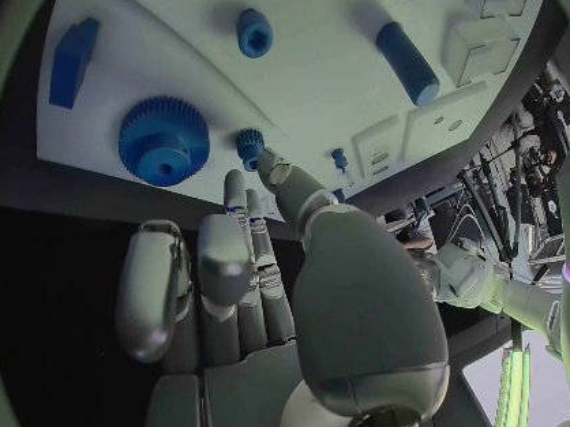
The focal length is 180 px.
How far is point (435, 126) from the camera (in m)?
0.17
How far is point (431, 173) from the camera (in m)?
0.37
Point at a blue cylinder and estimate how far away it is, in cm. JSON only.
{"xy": [407, 60], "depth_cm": 6.2}
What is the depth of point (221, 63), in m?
0.07
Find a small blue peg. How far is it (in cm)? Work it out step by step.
Position in the image: (250, 145)
Edge pixels: (237, 153), (264, 146)
Apparent size = sqrt((264 - 237)^2 + (153 - 146)^2) = 28 px
Real size ≈ 2.0 cm
Distance = focal length * real size / apparent size = 180 * 2.0 / 28 = 12.9 cm
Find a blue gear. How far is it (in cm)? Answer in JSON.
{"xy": [164, 137], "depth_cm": 8.1}
